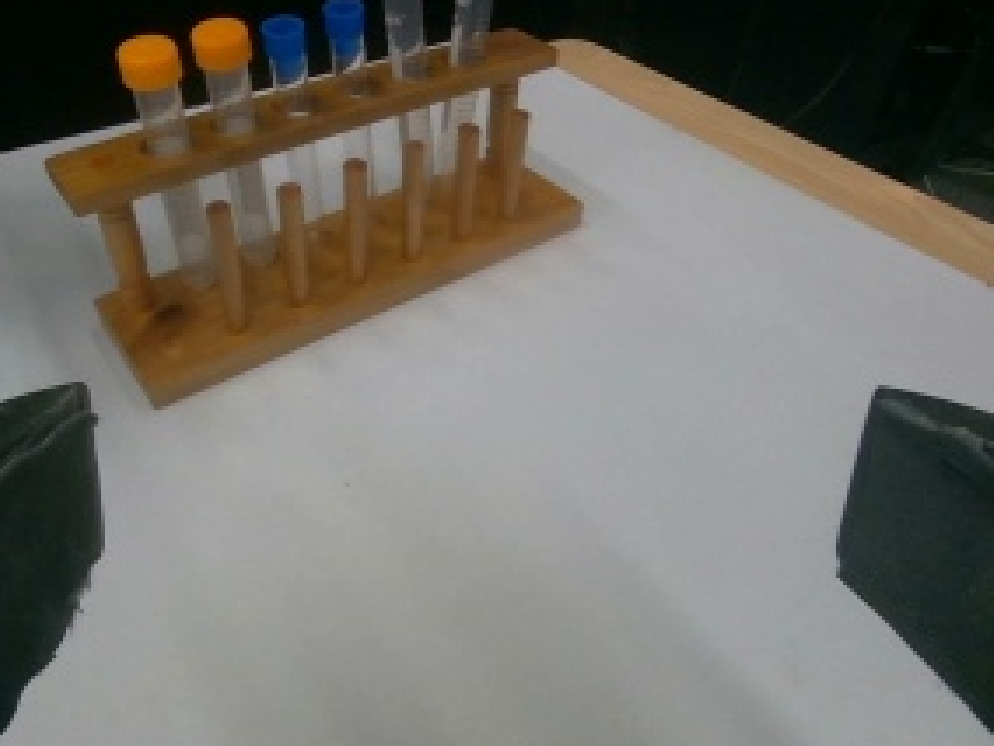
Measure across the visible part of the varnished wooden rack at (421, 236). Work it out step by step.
Physical span: about 19.4 cm
Edge pixels: (117, 277), (522, 142)
Span in pixels = sqrt((522 - 117)^2 + (277 - 142)^2) = 427 px
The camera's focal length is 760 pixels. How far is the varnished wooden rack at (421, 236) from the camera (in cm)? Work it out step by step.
Depth = focal length * physical span / span in pixels = 760 * 19.4 / 427 = 34.5 cm
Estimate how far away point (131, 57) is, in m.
0.27
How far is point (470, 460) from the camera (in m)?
0.29
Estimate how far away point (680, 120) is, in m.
0.54
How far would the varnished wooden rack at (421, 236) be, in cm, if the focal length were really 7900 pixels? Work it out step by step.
Depth = focal length * physical span / span in pixels = 7900 * 19.4 / 427 = 358.9 cm
